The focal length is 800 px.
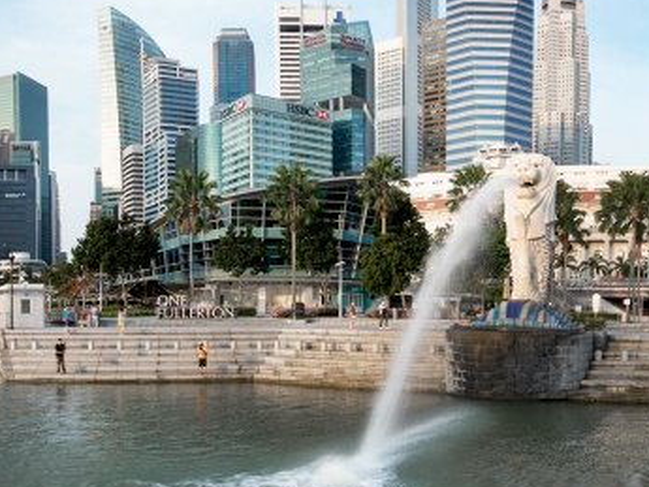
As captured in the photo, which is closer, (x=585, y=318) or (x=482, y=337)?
(x=482, y=337)

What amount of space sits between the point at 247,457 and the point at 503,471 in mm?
7860

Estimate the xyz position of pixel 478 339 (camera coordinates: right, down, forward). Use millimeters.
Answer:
(7123, 4457, 37268)

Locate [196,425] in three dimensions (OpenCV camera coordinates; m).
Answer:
(-4.91, 7.02, 30.81)

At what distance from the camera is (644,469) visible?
79.7 feet

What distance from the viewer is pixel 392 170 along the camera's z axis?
3022 inches

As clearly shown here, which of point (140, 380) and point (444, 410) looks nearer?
point (444, 410)

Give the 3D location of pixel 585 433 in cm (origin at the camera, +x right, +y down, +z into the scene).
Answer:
(963, 702, 2977)

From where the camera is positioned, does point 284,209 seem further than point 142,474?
Yes

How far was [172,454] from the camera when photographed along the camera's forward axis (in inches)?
1016

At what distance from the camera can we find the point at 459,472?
2359 cm

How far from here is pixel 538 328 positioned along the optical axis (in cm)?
3720

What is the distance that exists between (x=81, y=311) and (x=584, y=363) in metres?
52.8

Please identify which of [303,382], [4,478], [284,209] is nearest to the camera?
[4,478]

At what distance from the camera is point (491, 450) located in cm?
2667

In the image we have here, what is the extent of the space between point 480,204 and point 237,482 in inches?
876

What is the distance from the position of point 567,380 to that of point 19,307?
115 feet

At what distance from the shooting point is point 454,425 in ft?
101

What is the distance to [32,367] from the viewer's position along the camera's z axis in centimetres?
4527

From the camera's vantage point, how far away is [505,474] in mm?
23483

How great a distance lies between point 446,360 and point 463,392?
2.20 meters

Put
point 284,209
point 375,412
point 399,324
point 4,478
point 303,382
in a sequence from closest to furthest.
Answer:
point 4,478
point 375,412
point 303,382
point 399,324
point 284,209

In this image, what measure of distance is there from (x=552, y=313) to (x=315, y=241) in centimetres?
4280
